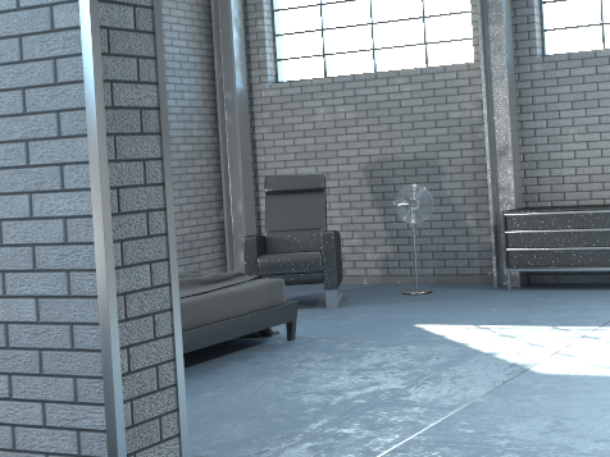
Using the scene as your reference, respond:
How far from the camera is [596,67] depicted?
9612mm

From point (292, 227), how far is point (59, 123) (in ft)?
22.3

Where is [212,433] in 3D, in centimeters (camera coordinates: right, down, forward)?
(-42, 92, 521)

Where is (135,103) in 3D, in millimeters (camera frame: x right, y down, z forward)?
(-469, -349, 3163)

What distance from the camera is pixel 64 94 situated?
121 inches

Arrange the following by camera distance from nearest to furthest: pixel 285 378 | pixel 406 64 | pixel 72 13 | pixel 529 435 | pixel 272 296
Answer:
pixel 72 13 < pixel 529 435 < pixel 285 378 < pixel 272 296 < pixel 406 64

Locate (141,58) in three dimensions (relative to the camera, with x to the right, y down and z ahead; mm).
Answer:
(-457, -478, 3190)

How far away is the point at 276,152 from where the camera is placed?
11.3m

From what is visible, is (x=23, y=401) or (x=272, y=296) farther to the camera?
(x=272, y=296)

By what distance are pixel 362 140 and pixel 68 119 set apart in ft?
25.8

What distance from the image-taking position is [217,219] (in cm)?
1136

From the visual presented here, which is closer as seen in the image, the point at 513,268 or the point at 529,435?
the point at 529,435

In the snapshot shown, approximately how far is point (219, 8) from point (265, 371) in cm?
554

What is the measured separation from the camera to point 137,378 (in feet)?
10.3

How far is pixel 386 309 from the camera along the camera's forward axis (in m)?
9.01

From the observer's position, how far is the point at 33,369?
3.20 meters

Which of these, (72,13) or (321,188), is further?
(321,188)

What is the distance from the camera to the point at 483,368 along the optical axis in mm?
6286

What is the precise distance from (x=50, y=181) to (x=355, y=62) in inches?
319

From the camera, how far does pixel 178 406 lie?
10.8 feet

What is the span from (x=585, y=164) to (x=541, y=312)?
2051 mm

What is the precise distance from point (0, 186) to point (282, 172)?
811 centimetres

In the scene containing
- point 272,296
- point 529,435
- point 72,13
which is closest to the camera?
point 72,13
